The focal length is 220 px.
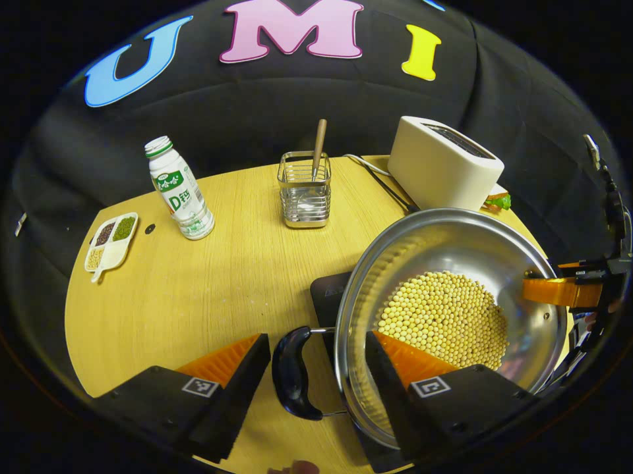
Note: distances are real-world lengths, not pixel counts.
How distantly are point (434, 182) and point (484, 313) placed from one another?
0.254m

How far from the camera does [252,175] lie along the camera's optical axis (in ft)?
1.551

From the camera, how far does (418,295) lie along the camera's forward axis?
0.666 feet

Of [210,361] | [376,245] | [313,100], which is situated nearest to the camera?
[210,361]

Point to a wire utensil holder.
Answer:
[303,191]

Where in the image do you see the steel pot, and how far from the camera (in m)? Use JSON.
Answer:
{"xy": [447, 237], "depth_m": 0.201}

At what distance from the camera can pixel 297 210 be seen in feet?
1.044

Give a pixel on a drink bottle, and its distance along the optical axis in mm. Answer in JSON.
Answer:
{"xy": [177, 191], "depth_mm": 250}

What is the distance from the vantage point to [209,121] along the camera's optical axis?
1.382 feet

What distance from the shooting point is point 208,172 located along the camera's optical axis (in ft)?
1.776

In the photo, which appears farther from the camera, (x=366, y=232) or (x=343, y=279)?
(x=366, y=232)

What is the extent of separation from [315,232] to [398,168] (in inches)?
10.20

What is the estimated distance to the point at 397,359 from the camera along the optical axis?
0.092 m

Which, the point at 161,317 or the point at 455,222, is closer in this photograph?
the point at 455,222

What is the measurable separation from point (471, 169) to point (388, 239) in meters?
0.218

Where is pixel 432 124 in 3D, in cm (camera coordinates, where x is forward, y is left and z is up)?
(34.3, -25.1, 27.8)

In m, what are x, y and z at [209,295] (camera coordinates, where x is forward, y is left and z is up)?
(0.261, 0.152, -0.093)

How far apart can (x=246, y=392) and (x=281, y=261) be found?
231 millimetres

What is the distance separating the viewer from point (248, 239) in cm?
33.1

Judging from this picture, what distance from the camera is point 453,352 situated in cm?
15.3

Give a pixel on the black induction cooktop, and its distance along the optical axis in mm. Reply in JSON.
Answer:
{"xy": [324, 293], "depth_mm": 211}
